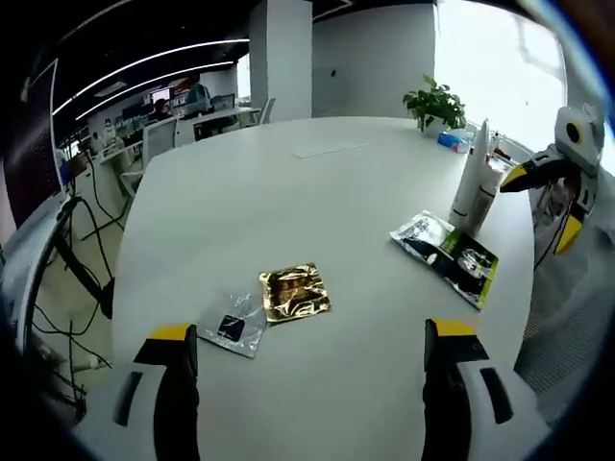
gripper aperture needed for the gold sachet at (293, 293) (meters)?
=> My estimate is 0.064 m.
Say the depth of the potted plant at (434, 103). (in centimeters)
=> Approximately 75.2 cm.
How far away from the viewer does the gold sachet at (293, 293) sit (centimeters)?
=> 19.8 cm, roughly.
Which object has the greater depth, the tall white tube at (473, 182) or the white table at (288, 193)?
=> The white table sits farther back.
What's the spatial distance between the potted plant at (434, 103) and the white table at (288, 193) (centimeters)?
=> I get 98.0 cm.
